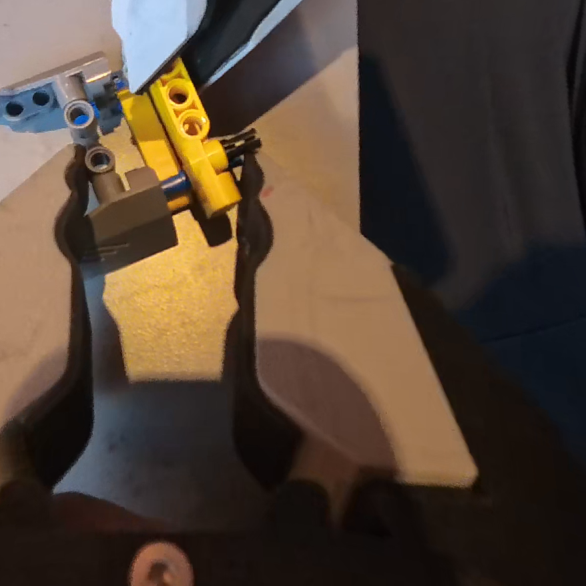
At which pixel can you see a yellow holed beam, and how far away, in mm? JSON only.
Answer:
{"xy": [182, 110], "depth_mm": 118}

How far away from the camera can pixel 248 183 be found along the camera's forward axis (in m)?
0.120

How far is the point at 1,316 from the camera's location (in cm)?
7.6

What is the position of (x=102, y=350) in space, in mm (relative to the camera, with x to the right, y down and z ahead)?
(-52, 15, 140)

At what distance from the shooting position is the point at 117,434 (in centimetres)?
14.0

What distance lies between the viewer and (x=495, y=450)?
2.99 inches

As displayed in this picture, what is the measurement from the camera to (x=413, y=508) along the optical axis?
0.069 m

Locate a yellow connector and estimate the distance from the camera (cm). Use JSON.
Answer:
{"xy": [213, 176], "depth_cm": 11.9}

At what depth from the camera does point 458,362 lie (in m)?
0.086

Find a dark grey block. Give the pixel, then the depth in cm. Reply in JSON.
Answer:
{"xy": [133, 221], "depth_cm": 12.4}

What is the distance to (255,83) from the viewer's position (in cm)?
15.4

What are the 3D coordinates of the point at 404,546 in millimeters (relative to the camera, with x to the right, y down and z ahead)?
(10, 25, 65)

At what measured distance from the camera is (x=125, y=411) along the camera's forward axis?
140mm
